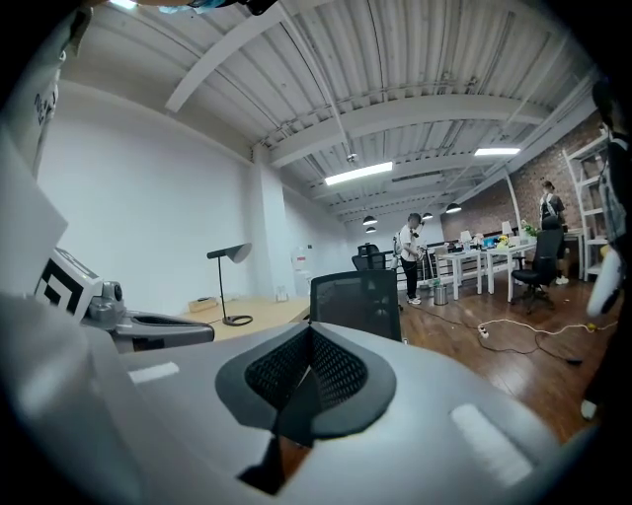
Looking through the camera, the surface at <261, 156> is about 1.93 meters away.
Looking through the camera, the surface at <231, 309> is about 1.11 meters away.
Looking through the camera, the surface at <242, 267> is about 1.73 meters away.
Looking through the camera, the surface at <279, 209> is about 2.20 meters away.
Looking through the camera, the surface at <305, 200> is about 3.68 meters away.
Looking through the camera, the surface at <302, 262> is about 2.64 meters away.
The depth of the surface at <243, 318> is 0.88 meters.
